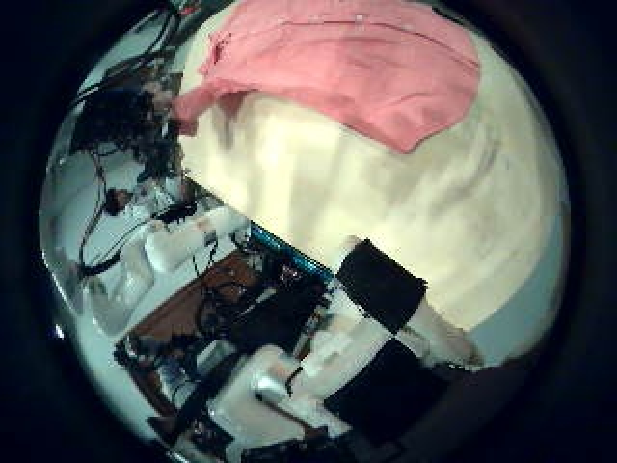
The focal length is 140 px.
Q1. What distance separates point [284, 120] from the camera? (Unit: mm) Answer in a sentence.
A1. Point [284, 120] appears at a camera distance of 221 millimetres.

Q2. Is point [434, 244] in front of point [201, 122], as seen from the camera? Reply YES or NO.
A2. YES

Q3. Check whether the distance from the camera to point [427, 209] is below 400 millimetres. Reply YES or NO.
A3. YES

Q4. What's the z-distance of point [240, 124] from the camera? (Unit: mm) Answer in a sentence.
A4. The camera sees point [240, 124] at a depth of 269 millimetres.

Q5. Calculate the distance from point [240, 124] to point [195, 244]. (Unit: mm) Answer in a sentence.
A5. As the crow flies, point [240, 124] to point [195, 244] is 325 millimetres.

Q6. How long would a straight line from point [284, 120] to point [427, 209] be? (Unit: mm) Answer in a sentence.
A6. The vector from point [284, 120] to point [427, 209] has a length of 275 millimetres.

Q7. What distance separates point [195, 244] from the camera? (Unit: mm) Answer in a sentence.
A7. The scene depth at point [195, 244] is 339 millimetres.

